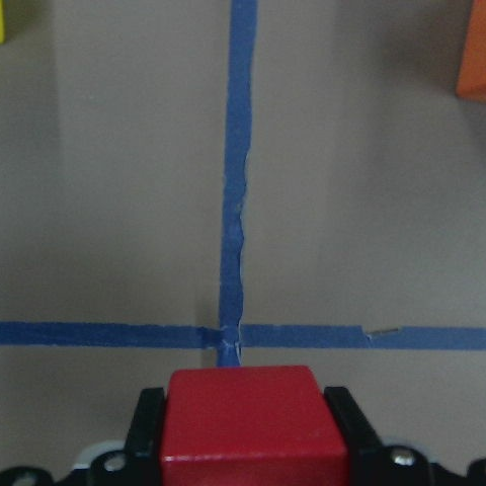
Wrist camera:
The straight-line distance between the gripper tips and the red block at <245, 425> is 1.4 inches.
